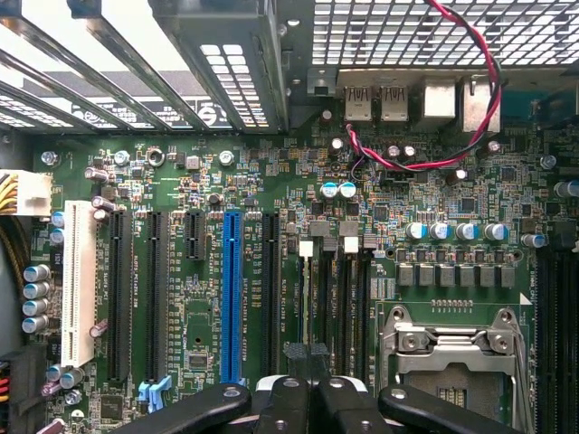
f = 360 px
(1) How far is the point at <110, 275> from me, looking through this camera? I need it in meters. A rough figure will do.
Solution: About 0.19 m
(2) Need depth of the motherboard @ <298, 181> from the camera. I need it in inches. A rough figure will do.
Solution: About 8 in
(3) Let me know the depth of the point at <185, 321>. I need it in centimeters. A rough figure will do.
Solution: About 20 cm
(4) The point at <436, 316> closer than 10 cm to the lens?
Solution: Nope
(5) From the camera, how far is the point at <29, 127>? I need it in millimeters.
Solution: About 187 mm
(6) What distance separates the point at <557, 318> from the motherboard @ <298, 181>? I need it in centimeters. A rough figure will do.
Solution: About 16 cm
